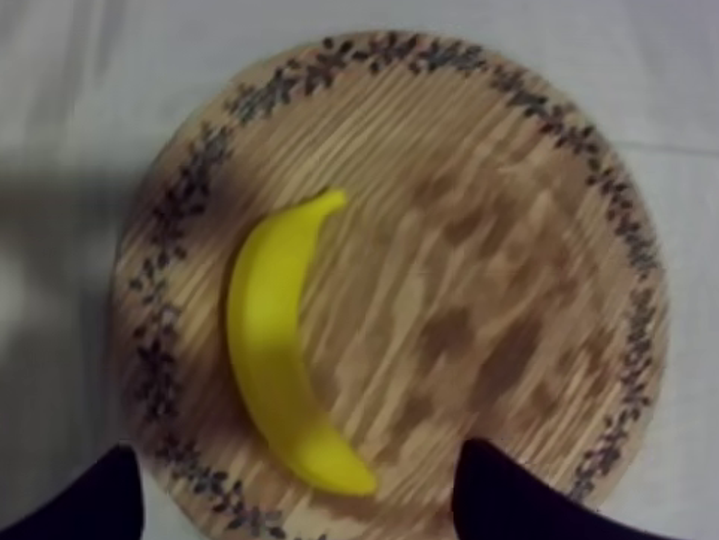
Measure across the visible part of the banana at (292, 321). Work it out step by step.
Physical size ≈ 15.0 cm
Endpoints: (280, 212), (310, 485)
Apparent size = √((310 - 280)² + (485 - 212)²) = 275 px
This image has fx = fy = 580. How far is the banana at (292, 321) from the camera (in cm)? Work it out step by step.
Depth = focal length × physical size / apparent size = 580 × 15.0 / 275 = 31.6 cm
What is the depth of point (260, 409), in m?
0.297
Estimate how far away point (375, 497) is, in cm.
31.2
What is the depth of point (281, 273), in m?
0.301
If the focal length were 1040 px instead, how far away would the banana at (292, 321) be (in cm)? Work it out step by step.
Depth = focal length × physical size / apparent size = 1040 × 15.0 / 275 = 56.7 cm
